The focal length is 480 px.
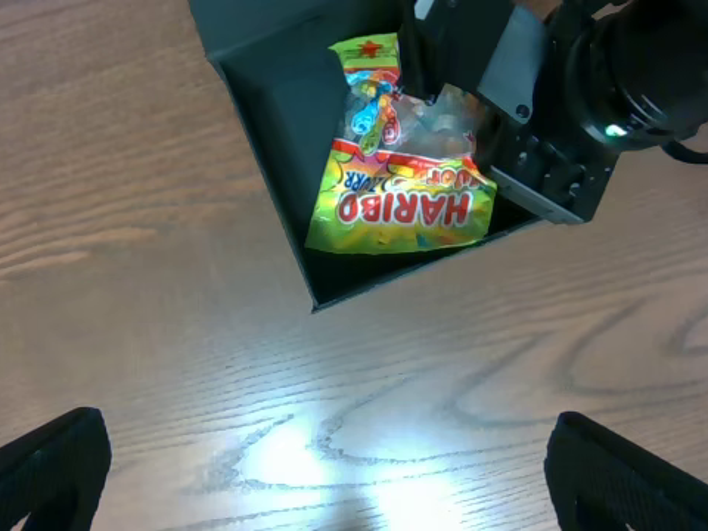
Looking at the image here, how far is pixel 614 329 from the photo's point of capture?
0.410 metres

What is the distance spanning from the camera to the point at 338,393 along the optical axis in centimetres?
40.4

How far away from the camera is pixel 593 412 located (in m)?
0.413

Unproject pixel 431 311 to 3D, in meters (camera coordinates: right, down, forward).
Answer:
(0.063, 0.039, 0.403)

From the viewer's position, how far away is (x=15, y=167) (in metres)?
0.383

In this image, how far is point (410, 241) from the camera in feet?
1.179

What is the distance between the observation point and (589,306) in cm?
40.8

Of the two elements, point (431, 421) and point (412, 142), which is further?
point (431, 421)

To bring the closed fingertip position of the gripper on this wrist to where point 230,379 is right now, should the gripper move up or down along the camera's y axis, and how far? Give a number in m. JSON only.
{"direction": "down", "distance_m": 0.063}

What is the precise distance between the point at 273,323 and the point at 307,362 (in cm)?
4.3

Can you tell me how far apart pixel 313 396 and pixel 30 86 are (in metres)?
0.352

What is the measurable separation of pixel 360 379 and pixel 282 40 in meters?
0.267

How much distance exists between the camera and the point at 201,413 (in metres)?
0.401

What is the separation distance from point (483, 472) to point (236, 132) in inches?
13.90

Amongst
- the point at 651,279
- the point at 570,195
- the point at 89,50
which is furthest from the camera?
the point at 651,279

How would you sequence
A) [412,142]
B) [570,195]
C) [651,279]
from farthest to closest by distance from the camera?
[651,279] → [412,142] → [570,195]

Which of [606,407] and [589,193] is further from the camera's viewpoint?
[606,407]

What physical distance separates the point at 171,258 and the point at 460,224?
234 millimetres

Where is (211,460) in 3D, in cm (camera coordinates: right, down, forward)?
(-12.3, 16.8, 40.3)

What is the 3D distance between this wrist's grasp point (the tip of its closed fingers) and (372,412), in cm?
32.5

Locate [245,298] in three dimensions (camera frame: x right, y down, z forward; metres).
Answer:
(-0.091, 0.028, 0.397)

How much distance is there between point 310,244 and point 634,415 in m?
0.308

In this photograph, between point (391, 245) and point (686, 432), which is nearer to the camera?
point (391, 245)

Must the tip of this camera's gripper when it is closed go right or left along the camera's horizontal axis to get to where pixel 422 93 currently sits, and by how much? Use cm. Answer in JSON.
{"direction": "right", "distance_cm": 4.2}

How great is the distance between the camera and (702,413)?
0.417 metres

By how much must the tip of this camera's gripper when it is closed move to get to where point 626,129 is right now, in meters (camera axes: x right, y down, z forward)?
(0.123, -0.092, 0.115)

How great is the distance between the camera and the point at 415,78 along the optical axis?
250 millimetres
